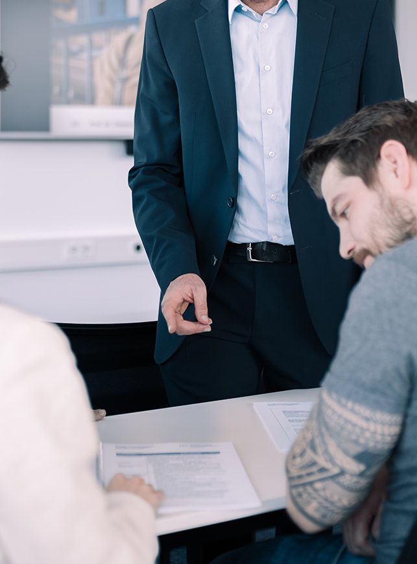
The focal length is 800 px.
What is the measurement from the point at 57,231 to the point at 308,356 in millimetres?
1972

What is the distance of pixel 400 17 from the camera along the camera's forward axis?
420cm

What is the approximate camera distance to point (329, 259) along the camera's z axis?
6.26ft

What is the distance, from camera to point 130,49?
3510 mm

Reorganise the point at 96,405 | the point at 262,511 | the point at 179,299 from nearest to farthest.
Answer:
the point at 262,511 < the point at 179,299 < the point at 96,405

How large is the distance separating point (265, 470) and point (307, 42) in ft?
3.51

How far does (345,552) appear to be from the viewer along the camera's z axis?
1.31m

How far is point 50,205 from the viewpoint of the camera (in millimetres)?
3588

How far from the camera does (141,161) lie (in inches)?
82.5

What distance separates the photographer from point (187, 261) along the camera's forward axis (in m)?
1.86

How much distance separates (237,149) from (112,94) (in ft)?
5.69

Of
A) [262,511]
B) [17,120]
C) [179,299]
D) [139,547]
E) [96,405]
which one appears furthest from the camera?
[17,120]

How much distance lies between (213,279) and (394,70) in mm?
697

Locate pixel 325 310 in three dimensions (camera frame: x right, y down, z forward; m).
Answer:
(0.28, 0.07, 1.90)

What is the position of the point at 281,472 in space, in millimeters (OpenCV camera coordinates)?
(121, 318, 1371)

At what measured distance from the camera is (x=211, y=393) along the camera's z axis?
6.32 feet

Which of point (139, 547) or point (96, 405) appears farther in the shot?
point (96, 405)

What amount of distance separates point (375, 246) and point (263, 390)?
2.35 feet

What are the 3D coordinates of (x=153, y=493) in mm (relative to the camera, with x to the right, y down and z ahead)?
(-83, 314, 1212)

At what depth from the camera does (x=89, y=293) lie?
3.75 metres

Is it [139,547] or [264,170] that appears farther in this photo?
[264,170]

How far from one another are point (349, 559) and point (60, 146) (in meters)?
2.65

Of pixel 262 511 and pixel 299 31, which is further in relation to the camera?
pixel 299 31
